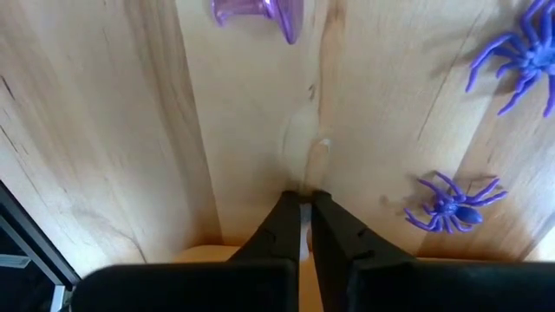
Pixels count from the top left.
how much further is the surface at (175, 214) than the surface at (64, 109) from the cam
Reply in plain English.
Just about 2.7 centimetres.

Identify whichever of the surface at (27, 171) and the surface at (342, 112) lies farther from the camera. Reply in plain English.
It's the surface at (27, 171).

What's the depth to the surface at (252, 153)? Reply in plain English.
9.7 centimetres, roughly.

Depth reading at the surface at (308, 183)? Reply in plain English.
Its depth is about 10.3 centimetres.

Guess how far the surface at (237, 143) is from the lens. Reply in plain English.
9.5 centimetres.

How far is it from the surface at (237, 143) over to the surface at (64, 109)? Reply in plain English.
Roughly 5.9 centimetres.

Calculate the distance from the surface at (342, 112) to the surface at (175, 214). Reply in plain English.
Estimated: 8.3 centimetres.

